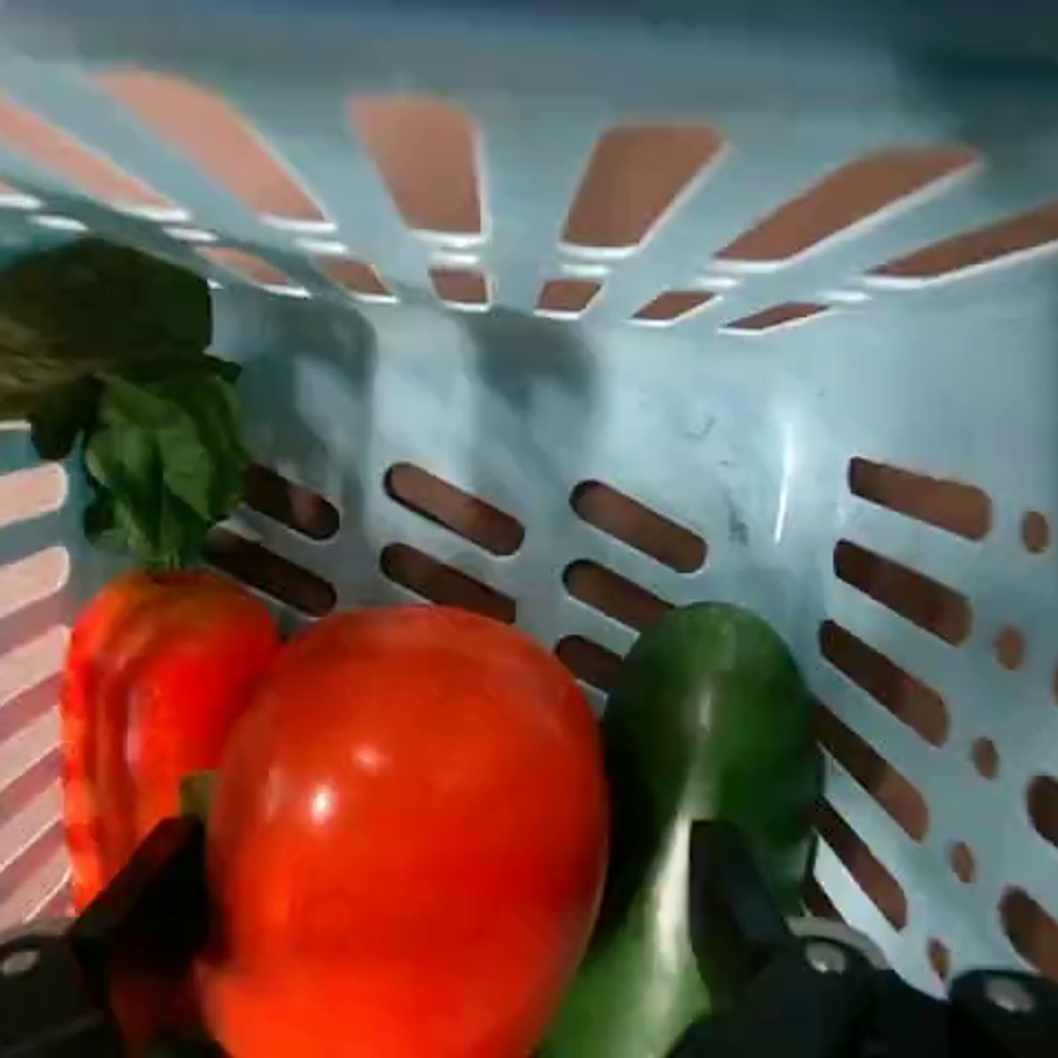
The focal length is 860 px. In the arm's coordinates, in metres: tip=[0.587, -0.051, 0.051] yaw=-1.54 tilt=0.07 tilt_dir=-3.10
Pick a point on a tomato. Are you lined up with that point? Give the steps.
Tomato: at (400, 838)
Where the gripper would land: (454, 831)
Offset right in the picture: about -0.006 m
Offset up in the picture: about 0.014 m
Picture right, in the arm's axes = (cos(yaw), sin(yaw)) = (cos(-1.54), sin(-1.54)) = (0.031, -1.000)
Picture up, in the arm's axes = (-sin(yaw), cos(yaw)) = (1.000, 0.031)
Move = offset right * picture right + offset up * picture up = -0.006 * (0.031, -1.000) + 0.014 * (1.000, 0.031) = (0.014, 0.006) m
Goal = tip + move = (0.587, -0.051) + (0.014, 0.006) = (0.601, -0.045) m
Distance to move = sqrt(0.014^2 + 0.006^2) = 0.015 m
Lined up (within 0.02 m)? 0.015 < 0.02, so yes
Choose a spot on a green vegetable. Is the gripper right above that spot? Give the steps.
Green vegetable: at (710, 748)
Where the gripper would land: (454, 831)
Offset right in the picture: about 0.048 m
Offset up in the picture: about 0.012 m
Picture right, in the arm's axes = (cos(yaw), sin(yaw)) = (cos(-1.54), sin(-1.54)) = (0.031, -1.000)
Picture up, in the arm's axes = (-sin(yaw), cos(yaw)) = (1.000, 0.031)
Move = offset right * picture right + offset up * picture up = 0.048 * (0.031, -1.000) + 0.012 * (1.000, 0.031) = (0.013, -0.048) m
Goal = tip + move = (0.587, -0.051) + (0.013, -0.048) = (0.600, -0.099) m
Distance to move = sqrt(0.013^2 + (-0.048)^2) = 0.050 m
Lined up (within 0.02 m)? 0.050 >= 0.02, so no
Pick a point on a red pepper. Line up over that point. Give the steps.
Red pepper: at (144, 682)
Where the gripper would land: (454, 831)
Offset right in the picture: about -0.055 m
Offset up in the picture: about 0.028 m
Picture right, in the arm's axes = (cos(yaw), sin(yaw)) = (cos(-1.54), sin(-1.54)) = (0.031, -1.000)
Picture up, in the arm's axes = (-sin(yaw), cos(yaw)) = (1.000, 0.031)
Move = offset right * picture right + offset up * picture up = -0.055 * (0.031, -1.000) + 0.028 * (1.000, 0.031) = (0.026, 0.056) m
Goal = tip + move = (0.587, -0.051) + (0.026, 0.056) = (0.613, 0.005) m
Distance to move = sqrt(0.026^2 + 0.056^2) = 0.062 m
Lined up already (within 0.02 m)? 0.062 >= 0.02, so no
